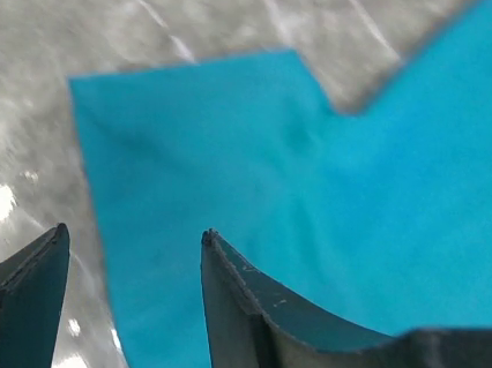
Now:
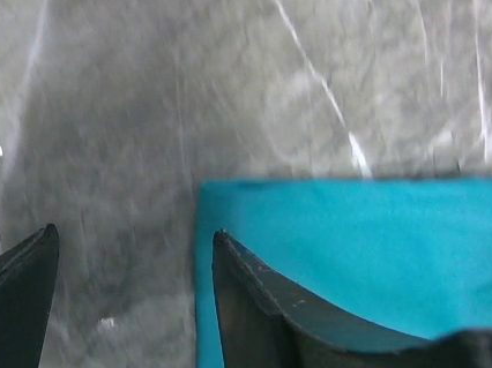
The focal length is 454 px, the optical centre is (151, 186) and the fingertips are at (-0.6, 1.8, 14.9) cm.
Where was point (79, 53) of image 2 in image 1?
out of view
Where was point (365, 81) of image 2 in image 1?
[176, 0]
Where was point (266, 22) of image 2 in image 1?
out of view
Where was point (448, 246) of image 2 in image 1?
[262, 103]
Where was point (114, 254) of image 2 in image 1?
[21, 135]
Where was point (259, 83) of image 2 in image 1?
[100, 11]
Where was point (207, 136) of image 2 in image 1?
[70, 50]
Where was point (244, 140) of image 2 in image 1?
[96, 49]
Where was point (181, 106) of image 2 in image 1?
[49, 33]
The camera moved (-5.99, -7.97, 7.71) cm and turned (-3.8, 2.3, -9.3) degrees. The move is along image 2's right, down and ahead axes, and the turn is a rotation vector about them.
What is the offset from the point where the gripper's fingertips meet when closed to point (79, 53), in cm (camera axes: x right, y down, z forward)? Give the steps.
Same point in image 1: out of view, so can't triangulate
Depth by eye ≈ 14.7 cm
Right of the camera = (x - centre x) × depth / focal length = (79 - 151) × 14.7 / 454 = -2.3 cm
Down from the camera = (y - centre y) × depth / focal length = (53 - 186) × 14.7 / 454 = -4.3 cm
Offset = (right, down, depth) - fingertips = (-2.3, -4.3, 14.7) - (-0.6, 1.8, 14.9) = (-1.7, -6.1, -0.2) cm
Between the fingers? no
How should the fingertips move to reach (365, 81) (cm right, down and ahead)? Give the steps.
Same point in image 1: (176, 0)
Lens distortion: small
Without the rotation = (176, 0) rotated by (3.8, -2.3, 9.3) degrees = (191, -30)
Shift in x = 191 - 365 = -174 px
Pixels from centre = 191 - 151 = 40 px
Depth = (focal length × move right - pixels from centre × move ahead) / shift = (454 × (-5.99) - 40 × 7.71) / (-174) = (-2719.46 - 308.4) / (-174) = -3027.86 / (-174) = 17.4 cm
Right of the camera = (x - centre x) × depth / focal length = (365 - 151) × 17.4 / 454 = 8.2 cm
Down from the camera = (y - centre y) × depth / focal length = (81 - 186) × 17.4 / 454 = -4.0 cm
Offset = (right, down, depth) - fingertips = (8.2, -4.0, 17.4) - (-0.6, 1.8, 14.9) = (8.8, -5.8, 2.5) cm
Between the fingers? no
